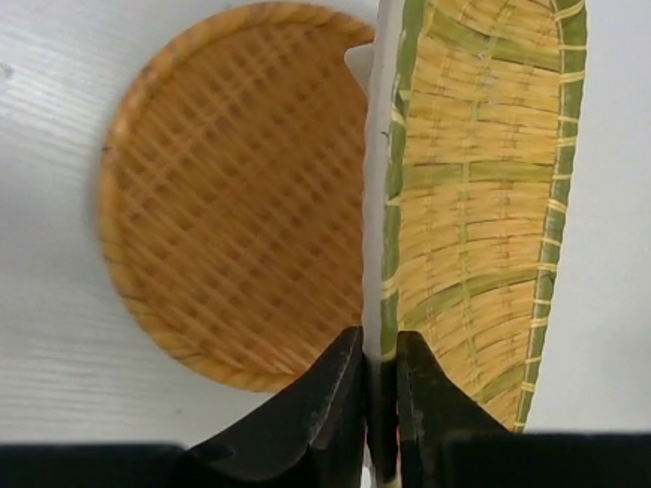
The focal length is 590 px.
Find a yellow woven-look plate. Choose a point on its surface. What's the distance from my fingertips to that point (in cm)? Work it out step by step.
Where the fingertips would meet: pixel (384, 339), depth ≈ 14.9 cm
Yellow woven-look plate: pixel (229, 181), depth ≈ 25.1 cm
Ahead = object depth - fingertip depth = 25.1 - 14.9 = 10.2 cm
Right of the fingertips ≈ -7.0 cm
Down from the fingertips ≈ -5.6 cm
Distance = sqrt(ahead^2 + right^2 + down^2) = sqrt(10.2^2 + (-7.0)^2 + (-5.6)^2) = 13.6 cm
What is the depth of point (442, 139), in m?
0.171
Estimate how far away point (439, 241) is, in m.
0.182
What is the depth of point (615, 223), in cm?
42.6
